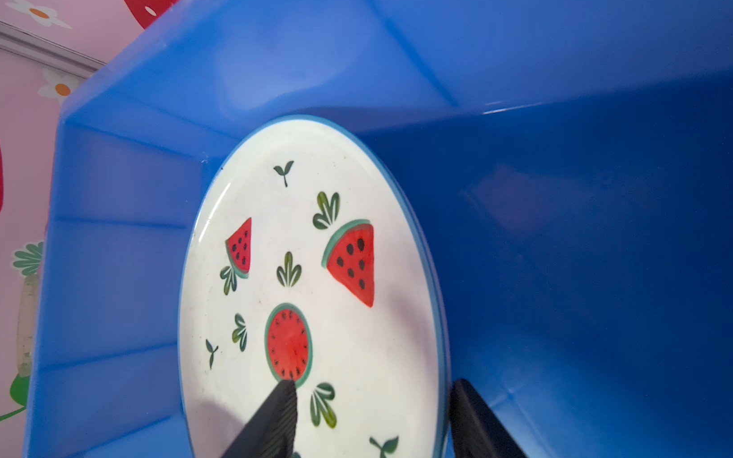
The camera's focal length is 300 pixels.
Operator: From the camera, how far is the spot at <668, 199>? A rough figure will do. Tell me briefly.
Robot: Estimated at 9 cm.
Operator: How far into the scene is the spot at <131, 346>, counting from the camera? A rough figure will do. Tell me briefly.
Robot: Approximately 24 cm.
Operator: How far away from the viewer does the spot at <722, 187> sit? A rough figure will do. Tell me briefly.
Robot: It's 9 cm away.
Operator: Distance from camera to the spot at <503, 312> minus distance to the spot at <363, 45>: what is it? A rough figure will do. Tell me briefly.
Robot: It's 3 cm farther away.
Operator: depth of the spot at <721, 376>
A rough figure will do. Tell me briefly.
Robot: 9 cm, roughly.
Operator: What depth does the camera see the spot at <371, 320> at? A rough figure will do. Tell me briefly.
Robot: The spot at <371, 320> sits about 13 cm away.
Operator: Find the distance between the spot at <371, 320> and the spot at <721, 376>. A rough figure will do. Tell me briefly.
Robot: The distance is about 11 cm.
